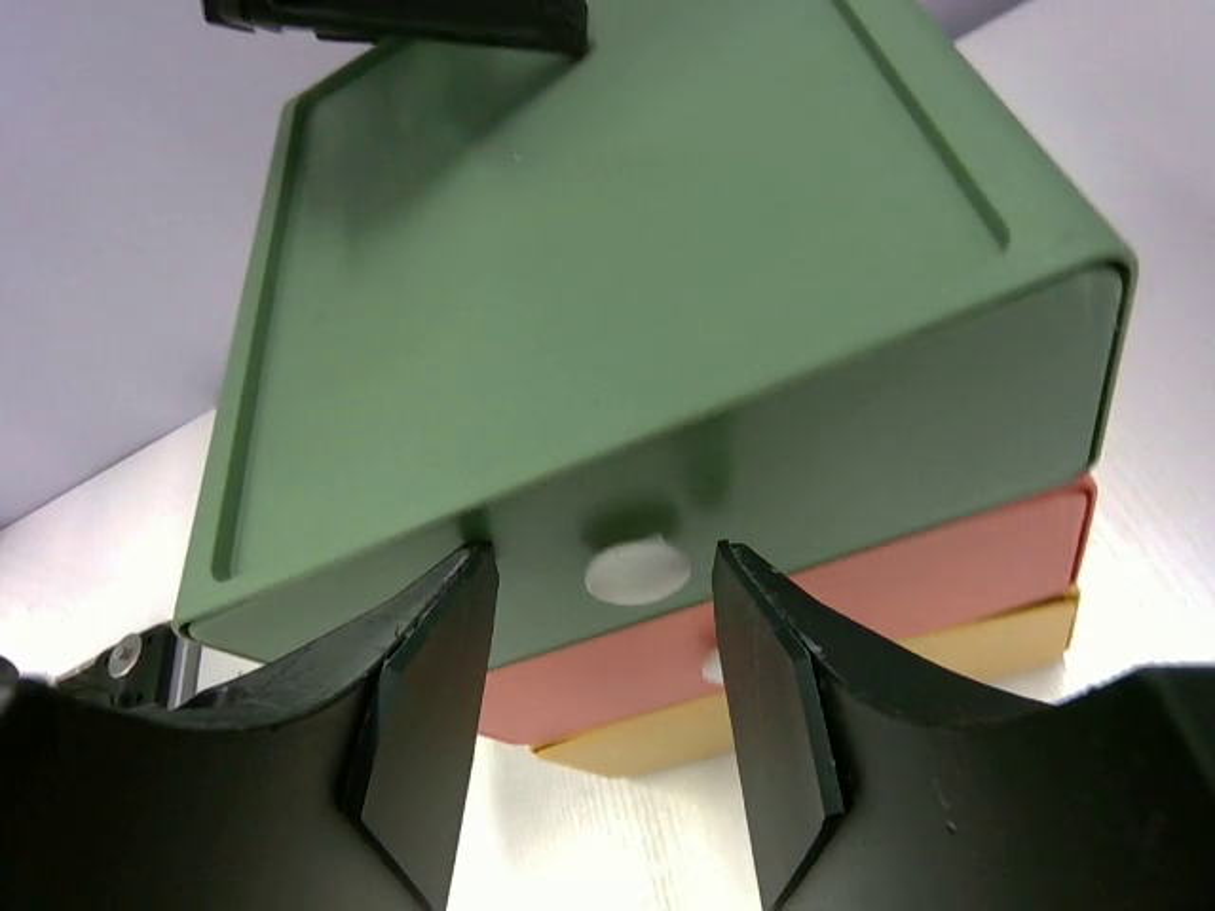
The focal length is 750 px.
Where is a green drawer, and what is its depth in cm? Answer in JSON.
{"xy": [745, 276], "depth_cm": 13.6}
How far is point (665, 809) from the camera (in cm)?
30.8
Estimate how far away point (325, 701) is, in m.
0.07
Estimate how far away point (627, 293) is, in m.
0.15
